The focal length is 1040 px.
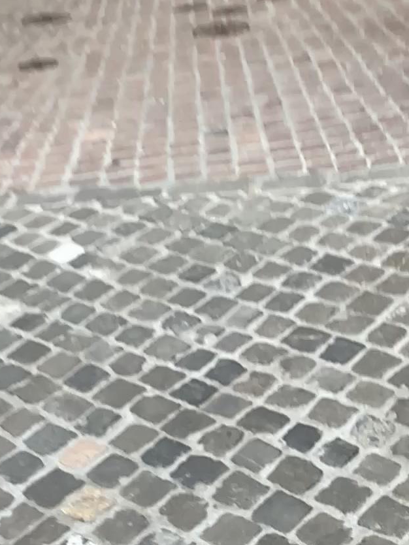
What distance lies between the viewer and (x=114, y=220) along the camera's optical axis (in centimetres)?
334

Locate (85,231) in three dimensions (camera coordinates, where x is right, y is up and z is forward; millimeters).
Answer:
(-373, 128, 3312)

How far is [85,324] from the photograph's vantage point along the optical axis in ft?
9.15

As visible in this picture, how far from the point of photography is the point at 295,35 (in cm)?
506

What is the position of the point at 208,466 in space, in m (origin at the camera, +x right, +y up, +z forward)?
(0.01, -0.41, 2.17)

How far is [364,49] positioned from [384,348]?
2547 millimetres

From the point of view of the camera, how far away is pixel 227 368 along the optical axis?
8.18 feet

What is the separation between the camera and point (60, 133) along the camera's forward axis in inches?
171

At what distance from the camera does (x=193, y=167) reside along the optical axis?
3.79 meters

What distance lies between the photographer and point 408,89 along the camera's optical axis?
414cm

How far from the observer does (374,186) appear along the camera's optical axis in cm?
332

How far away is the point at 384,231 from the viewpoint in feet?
9.89

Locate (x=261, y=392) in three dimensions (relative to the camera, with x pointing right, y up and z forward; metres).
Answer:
(0.13, -0.28, 2.38)
